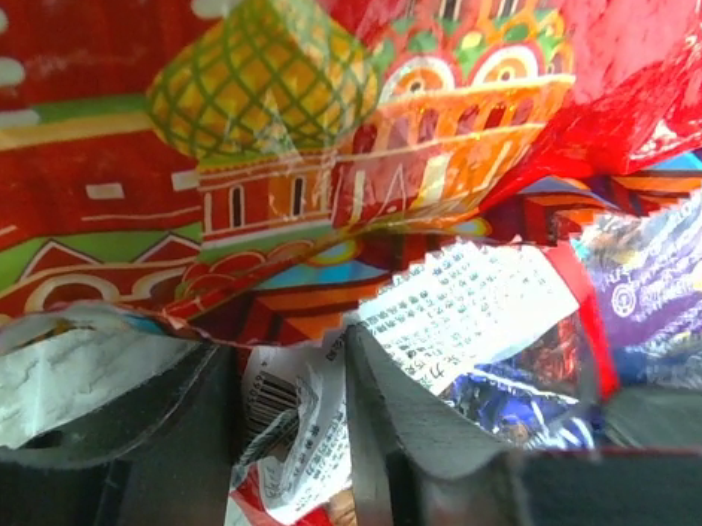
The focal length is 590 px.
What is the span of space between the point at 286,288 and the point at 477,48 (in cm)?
3.6

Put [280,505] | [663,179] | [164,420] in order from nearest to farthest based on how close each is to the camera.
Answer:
[164,420] → [663,179] → [280,505]

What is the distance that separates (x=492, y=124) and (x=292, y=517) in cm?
10.8

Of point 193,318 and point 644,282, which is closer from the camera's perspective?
point 193,318

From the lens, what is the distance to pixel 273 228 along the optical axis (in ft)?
0.226

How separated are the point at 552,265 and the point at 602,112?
6.6cm

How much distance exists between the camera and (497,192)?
0.304 ft

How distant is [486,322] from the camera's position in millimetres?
144

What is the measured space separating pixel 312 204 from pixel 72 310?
0.030 metres

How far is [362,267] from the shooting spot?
77mm

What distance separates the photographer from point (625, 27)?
0.078 meters

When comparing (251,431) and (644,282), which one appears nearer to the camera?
(251,431)

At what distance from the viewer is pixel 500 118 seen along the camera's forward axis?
0.248ft

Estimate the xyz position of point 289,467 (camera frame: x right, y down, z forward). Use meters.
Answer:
(-0.014, 0.048, 0.136)

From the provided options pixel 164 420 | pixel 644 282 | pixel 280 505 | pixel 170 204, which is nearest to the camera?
pixel 170 204

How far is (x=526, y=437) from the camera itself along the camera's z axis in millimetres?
179

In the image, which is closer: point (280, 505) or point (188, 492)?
point (188, 492)

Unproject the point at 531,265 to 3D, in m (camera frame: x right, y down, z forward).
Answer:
(0.044, 0.001, 0.145)

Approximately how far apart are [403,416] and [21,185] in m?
0.060

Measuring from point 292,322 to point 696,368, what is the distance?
0.194m

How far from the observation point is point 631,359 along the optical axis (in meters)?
0.196

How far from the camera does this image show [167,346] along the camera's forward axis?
15.4cm

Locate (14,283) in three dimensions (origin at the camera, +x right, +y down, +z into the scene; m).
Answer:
(-0.035, 0.002, 0.059)
